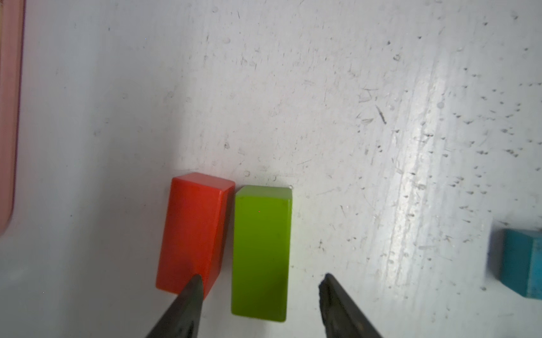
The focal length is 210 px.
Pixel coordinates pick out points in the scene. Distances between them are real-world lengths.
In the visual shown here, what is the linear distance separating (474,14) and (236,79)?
5.42 inches

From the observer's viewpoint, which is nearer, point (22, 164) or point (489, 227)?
point (489, 227)

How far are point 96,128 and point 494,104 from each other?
0.819 ft

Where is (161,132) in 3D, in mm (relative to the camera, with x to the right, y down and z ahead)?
(-75, -23, 142)

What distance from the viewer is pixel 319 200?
0.136 metres

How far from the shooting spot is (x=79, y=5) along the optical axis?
0.141m

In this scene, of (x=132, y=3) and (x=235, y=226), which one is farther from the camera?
(x=132, y=3)

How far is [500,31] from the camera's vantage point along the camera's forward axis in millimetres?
120

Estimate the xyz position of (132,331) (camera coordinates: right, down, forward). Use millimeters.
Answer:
(-101, 110, 155)

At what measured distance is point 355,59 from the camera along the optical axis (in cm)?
12.8

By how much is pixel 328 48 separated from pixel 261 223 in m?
0.104

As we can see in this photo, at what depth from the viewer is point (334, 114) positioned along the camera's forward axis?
13.1cm

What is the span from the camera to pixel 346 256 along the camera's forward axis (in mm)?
137

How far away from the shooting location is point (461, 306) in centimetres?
13.3

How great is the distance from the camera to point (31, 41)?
146mm

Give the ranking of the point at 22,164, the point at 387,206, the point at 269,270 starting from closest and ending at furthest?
the point at 269,270 → the point at 387,206 → the point at 22,164

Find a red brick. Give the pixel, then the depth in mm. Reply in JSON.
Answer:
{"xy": [193, 232], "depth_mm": 114}

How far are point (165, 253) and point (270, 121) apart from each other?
94mm
